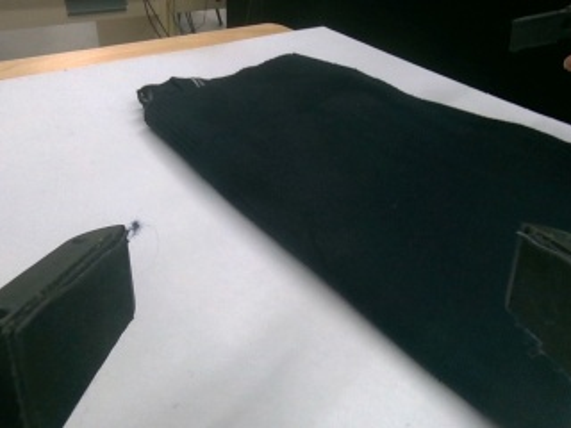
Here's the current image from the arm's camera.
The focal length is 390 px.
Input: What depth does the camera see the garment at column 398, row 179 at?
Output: Around 29.0 centimeters.
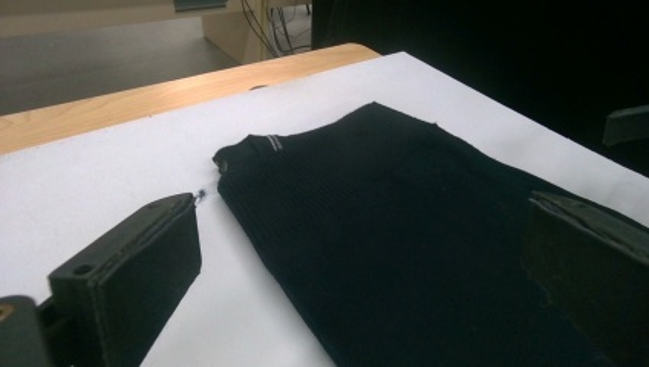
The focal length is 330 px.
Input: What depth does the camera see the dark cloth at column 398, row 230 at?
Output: Around 24.9 centimeters.
